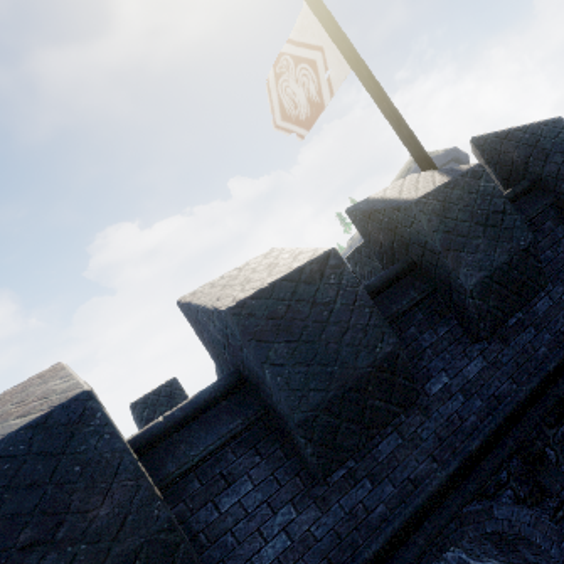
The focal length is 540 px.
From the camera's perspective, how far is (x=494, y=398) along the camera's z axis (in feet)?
19.9

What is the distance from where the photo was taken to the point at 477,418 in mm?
5923

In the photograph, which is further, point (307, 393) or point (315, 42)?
point (315, 42)

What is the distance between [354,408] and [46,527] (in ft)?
8.47

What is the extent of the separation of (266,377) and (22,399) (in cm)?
201

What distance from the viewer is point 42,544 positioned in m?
4.05

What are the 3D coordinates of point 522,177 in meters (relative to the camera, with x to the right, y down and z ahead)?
(3.59, -1.56, 7.51)

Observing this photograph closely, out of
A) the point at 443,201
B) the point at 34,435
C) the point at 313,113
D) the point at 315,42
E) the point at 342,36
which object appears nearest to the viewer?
the point at 34,435

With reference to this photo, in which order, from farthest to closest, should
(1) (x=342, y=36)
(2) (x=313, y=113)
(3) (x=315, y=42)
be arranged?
1. (2) (x=313, y=113)
2. (3) (x=315, y=42)
3. (1) (x=342, y=36)

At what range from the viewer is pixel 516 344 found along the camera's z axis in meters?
6.40

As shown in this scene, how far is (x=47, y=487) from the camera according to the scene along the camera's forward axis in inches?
164

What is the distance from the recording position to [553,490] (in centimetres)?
625

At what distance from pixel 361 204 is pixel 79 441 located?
14.1 feet

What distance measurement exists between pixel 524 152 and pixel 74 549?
713cm

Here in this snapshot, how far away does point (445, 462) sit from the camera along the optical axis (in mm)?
5647

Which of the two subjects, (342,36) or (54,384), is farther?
(342,36)

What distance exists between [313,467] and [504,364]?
2.81 meters

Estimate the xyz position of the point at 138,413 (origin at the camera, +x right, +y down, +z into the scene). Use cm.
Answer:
(-357, 338, 1476)

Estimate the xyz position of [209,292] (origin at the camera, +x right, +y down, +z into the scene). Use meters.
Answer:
(-0.71, 0.09, 5.79)

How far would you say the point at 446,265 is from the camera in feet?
19.4

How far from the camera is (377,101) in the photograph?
8.59m

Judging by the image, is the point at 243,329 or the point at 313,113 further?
the point at 313,113

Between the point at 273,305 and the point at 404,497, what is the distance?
2391 millimetres
